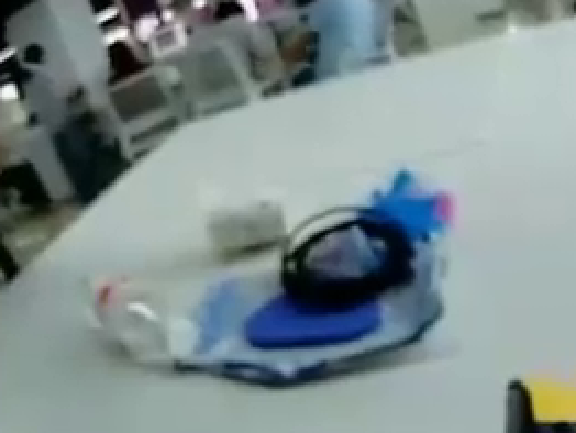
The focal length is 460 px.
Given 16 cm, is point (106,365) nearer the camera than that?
No

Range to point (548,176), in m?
0.421 m, roughly.

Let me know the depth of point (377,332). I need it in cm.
32.0 cm, roughly.

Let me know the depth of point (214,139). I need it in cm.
I'd estimate 101.0 cm.

